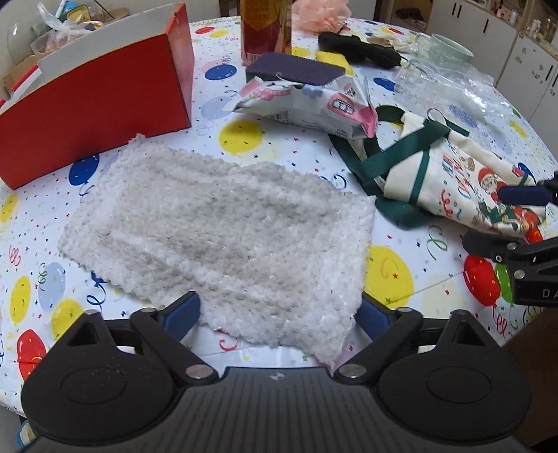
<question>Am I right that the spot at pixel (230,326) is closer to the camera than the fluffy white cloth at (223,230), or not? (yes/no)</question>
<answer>yes</answer>
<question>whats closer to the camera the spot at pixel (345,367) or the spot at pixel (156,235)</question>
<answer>the spot at pixel (345,367)</answer>
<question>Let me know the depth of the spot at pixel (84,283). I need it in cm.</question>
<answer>~15.5 centimeters</answer>
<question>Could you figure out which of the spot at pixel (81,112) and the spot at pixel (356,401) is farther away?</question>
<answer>the spot at pixel (81,112)</answer>
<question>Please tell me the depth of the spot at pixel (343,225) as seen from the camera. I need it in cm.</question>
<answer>~17.5 centimeters</answer>
